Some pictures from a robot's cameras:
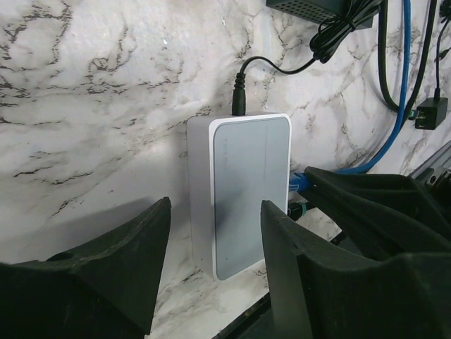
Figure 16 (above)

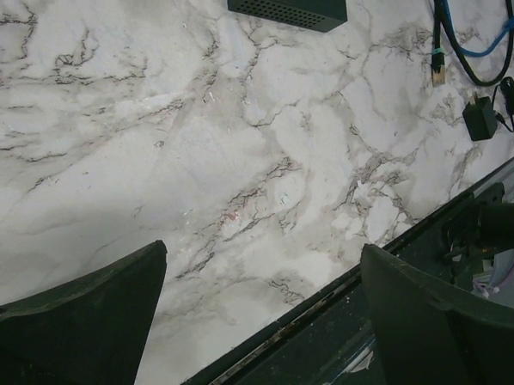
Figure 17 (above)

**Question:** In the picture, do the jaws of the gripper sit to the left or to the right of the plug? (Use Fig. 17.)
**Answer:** left

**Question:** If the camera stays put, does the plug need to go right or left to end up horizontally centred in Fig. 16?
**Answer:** left

